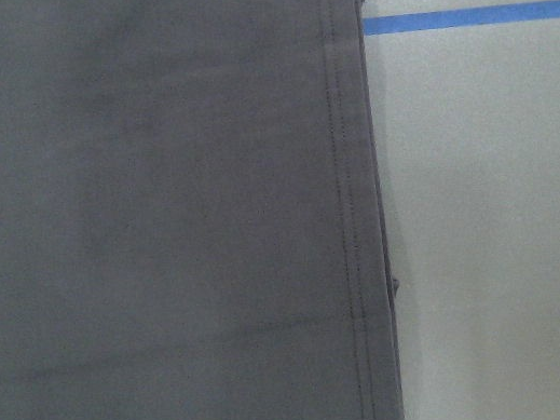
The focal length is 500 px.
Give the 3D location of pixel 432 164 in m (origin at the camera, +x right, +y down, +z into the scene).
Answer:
(0.084, -0.025, 0.278)

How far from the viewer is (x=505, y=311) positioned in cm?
26.7

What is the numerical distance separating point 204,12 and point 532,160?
8.10 inches

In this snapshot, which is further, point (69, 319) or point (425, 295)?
point (69, 319)

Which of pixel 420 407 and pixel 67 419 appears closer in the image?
pixel 420 407

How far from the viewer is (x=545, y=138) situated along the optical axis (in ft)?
0.888

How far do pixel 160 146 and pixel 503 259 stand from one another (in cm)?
20.4

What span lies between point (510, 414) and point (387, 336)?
74mm

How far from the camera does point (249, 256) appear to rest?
0.284m

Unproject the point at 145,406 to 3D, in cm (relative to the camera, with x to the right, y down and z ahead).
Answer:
(-7.7, 11.3, 28.6)

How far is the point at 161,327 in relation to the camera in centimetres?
28.8

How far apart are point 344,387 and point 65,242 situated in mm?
184

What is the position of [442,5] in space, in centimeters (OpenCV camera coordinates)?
(9.2, -11.6, 28.3)

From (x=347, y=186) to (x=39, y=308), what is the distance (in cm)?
19.8

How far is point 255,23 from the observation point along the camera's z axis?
0.294 metres

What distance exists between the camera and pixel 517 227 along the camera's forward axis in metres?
0.269

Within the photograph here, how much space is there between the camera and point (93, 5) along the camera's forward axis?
31.0 cm

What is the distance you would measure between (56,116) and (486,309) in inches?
10.83

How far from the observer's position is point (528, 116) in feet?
0.895

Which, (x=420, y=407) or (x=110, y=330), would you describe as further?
(x=110, y=330)

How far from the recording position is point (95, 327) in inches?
11.54
